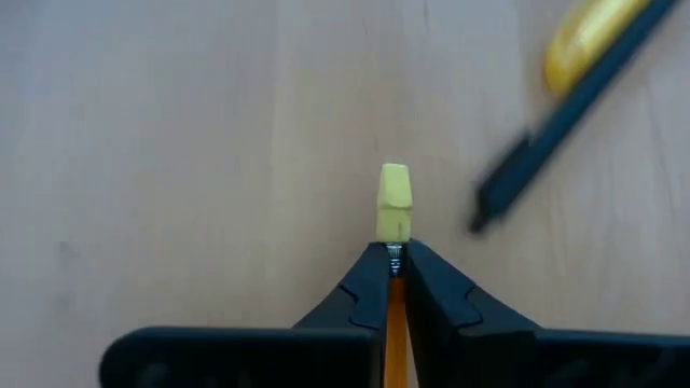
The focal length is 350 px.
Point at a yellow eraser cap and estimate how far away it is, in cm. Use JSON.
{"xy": [394, 203], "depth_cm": 10.9}
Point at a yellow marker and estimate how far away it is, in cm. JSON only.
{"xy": [595, 22], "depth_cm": 13.8}
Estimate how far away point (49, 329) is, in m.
0.11
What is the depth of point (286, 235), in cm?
12.4
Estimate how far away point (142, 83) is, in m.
0.14
